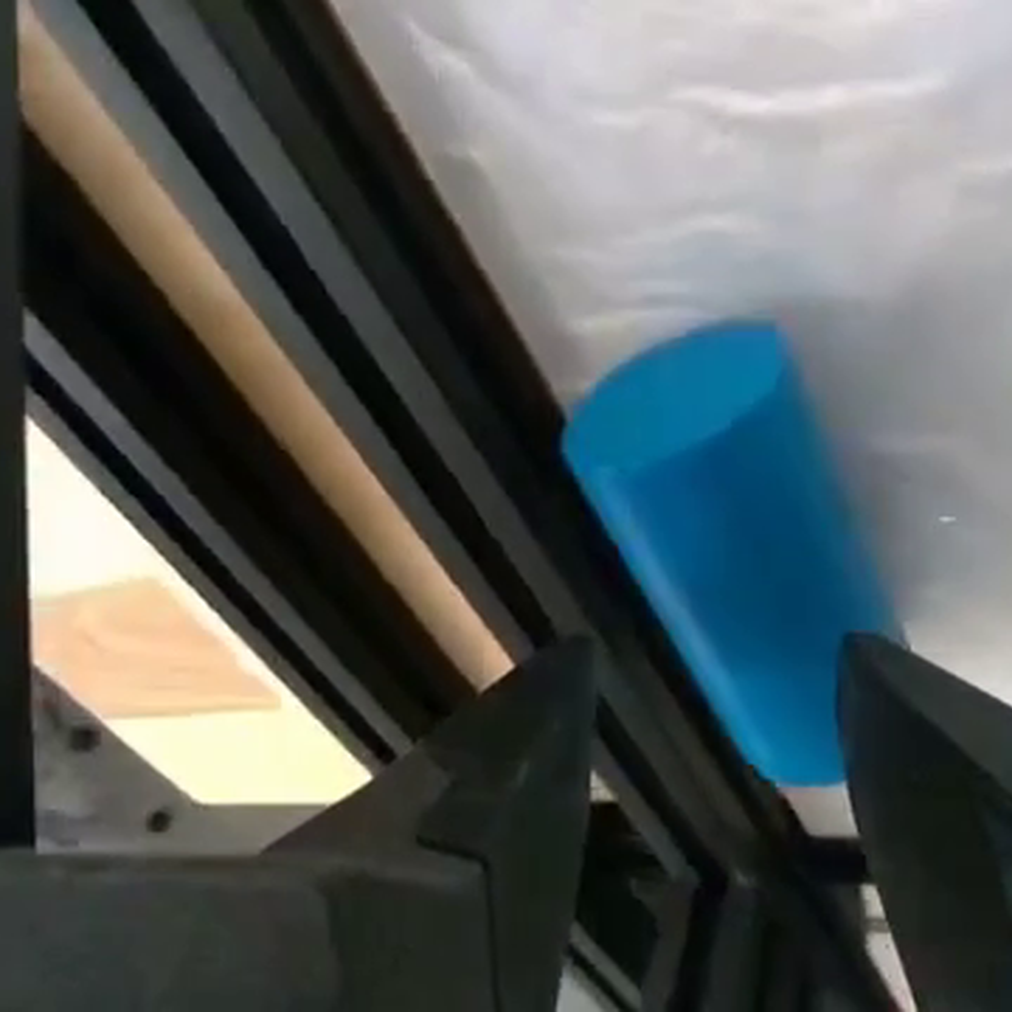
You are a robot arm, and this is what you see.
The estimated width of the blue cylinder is 1 in.
